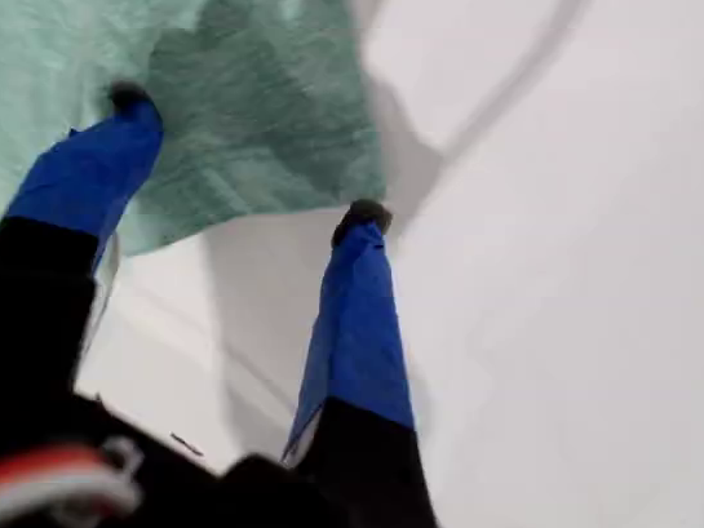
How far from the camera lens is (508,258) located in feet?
0.713

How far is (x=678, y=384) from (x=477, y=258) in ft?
0.274

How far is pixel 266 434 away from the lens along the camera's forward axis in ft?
0.956

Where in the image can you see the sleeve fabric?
(251, 75)

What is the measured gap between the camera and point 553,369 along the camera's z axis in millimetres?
236

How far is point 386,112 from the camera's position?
0.649ft

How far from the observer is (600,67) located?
0.592 ft

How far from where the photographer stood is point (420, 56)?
0.190 m

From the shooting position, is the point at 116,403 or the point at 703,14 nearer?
the point at 703,14

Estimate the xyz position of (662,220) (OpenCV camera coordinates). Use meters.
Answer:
(0.095, -0.014, 0.199)

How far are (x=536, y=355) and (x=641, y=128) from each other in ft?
0.292

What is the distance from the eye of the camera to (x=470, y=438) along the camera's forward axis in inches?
10.35

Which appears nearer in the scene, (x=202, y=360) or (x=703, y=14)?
(x=703, y=14)

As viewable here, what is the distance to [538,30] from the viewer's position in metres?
0.179

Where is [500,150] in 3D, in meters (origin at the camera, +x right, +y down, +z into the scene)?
(0.046, -0.035, 0.198)

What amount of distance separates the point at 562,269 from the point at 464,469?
0.348 feet

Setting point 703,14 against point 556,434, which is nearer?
point 703,14

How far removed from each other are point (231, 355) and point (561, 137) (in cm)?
15.9
